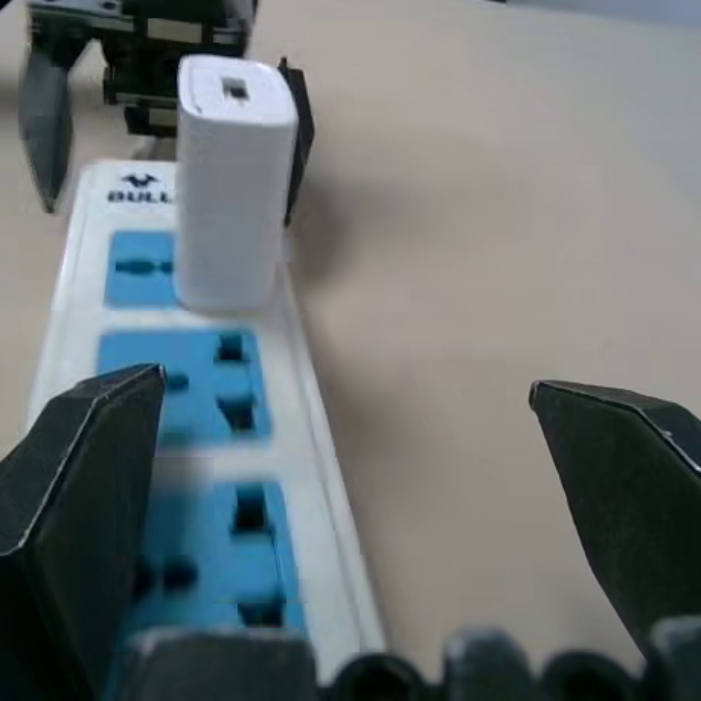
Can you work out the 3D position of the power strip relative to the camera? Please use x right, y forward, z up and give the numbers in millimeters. -9, 109, -37
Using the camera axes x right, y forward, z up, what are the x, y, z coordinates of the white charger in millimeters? -14, 127, 47
